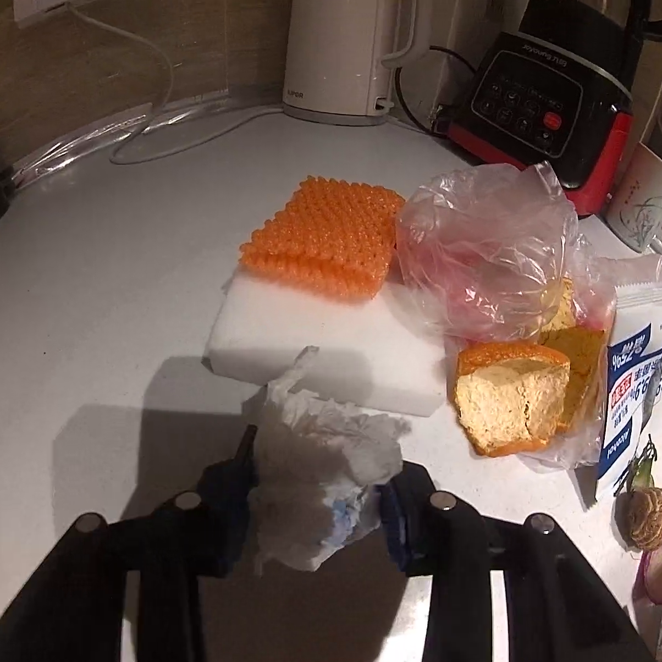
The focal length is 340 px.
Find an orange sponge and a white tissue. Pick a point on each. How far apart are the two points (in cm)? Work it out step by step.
Orange sponge: pixel (330, 242), depth ~ 14.6 cm
White tissue: pixel (320, 455), depth ~ 9.2 cm
Gap across the image ~ 8.0 cm
Depth gap = 14.6 - 9.2 = 5.4 cm
Straight-line distance = sqrt(gap across the image**2 + depth gap**2) = sqrt(8.0**2 + 5.4**2) = 9.7 cm
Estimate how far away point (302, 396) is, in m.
0.11
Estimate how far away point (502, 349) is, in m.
0.12
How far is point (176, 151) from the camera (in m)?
0.29
